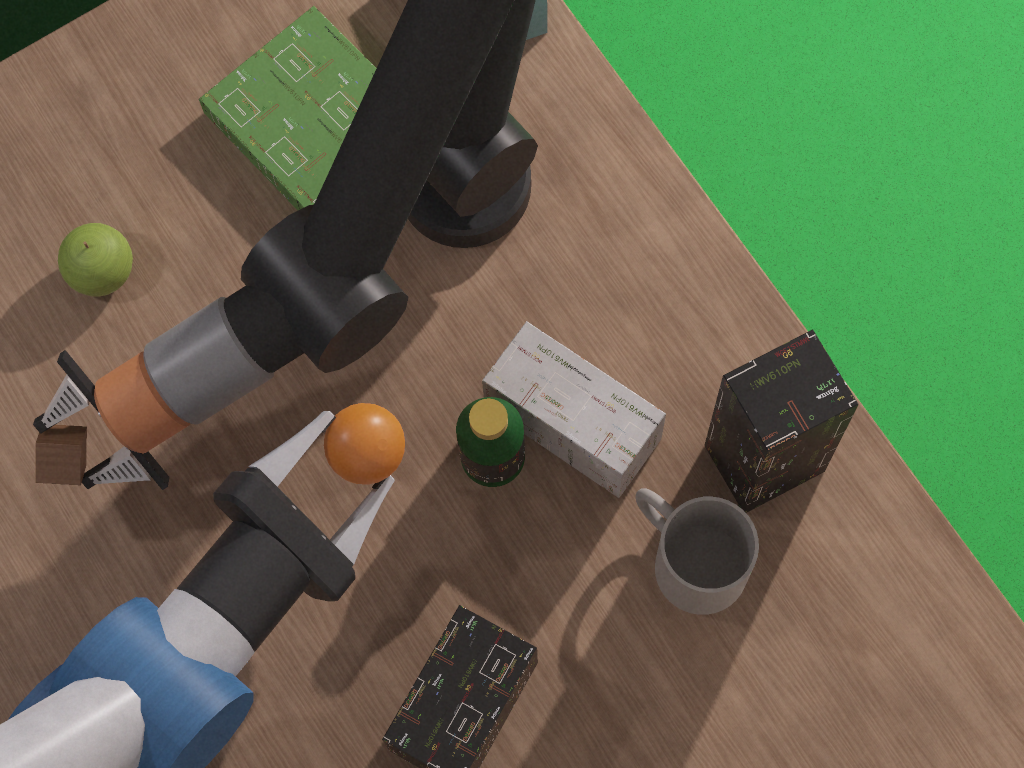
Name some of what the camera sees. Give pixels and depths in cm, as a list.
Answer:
- bottle [491,441]: 153.2 cm

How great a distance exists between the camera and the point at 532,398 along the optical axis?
156.5 cm

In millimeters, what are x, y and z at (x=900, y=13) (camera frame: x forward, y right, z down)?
(2653, 529, -504)

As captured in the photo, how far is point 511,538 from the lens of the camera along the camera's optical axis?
5.274 feet

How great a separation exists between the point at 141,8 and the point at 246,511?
562 mm

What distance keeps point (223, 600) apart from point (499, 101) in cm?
43.6

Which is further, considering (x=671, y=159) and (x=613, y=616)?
(x=671, y=159)

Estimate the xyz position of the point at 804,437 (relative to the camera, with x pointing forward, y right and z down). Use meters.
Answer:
(1.447, 0.217, 0.040)

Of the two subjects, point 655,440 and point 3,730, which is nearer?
point 3,730

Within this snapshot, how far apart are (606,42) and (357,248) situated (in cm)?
128.5

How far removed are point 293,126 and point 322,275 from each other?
281mm

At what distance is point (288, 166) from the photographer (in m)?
1.681

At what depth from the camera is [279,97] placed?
1701 mm

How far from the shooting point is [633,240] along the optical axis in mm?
1685

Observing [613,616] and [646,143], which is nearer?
[613,616]

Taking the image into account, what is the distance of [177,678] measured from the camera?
1.378 meters

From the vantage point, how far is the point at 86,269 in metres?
1.631

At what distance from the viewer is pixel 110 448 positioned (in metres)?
1.639
